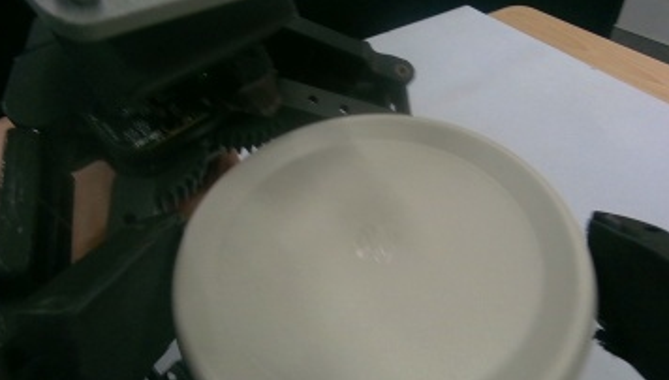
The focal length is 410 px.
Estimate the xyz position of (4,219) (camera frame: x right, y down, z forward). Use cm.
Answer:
(-7.1, 0.6, 8.9)

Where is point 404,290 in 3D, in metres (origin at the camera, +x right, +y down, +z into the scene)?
(0.013, 0.019, 0.075)

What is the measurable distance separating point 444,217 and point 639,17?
207.9 centimetres

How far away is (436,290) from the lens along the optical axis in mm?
75

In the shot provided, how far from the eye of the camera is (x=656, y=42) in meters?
1.583

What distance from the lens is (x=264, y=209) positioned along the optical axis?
8.5 cm

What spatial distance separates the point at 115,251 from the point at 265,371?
0.034m

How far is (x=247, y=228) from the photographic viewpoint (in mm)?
82

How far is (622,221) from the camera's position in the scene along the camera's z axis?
0.081m

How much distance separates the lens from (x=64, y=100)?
97 mm

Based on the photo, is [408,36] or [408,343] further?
[408,36]

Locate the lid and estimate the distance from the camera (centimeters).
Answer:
[380, 281], 7.7 centimeters

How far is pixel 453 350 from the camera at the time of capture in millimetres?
67

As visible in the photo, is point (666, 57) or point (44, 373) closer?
point (44, 373)

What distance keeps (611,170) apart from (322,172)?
319 mm

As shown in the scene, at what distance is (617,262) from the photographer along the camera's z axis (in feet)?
0.255

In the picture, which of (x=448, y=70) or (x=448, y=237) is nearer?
(x=448, y=237)
